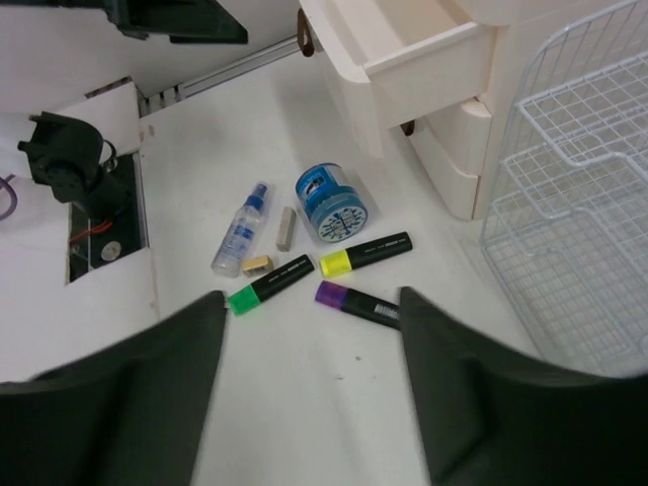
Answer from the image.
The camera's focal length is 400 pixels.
Is the top brown handle at (305, 39) located more than 2 centimeters to one side of the gripper's pointing line? Write 1 for yes and 0 for no.
Answer: 1
Horizontally in the image, which side of the cream drawer at (406, 60) is the gripper on?
Answer: Left.
Is the bottle at (246, 223) sitting left or right of the cream drawer at (406, 60) in the photo?
Answer: Left.
If the cream drawer at (406, 60) stays put, does the bottle at (246, 223) need a nudge closer to the camera or farther from the camera to meet it?
Answer: Closer.
